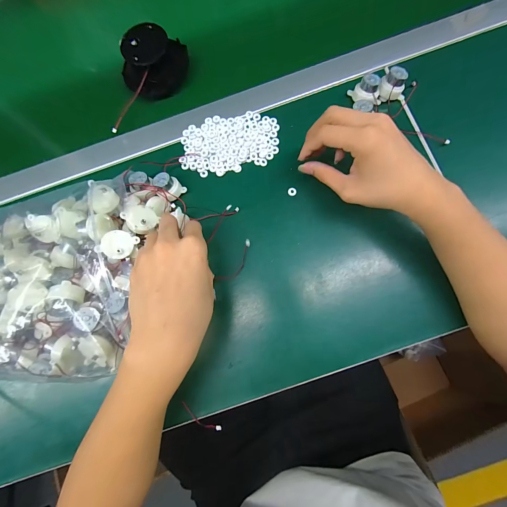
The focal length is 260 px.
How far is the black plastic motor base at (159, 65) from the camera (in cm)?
35.3
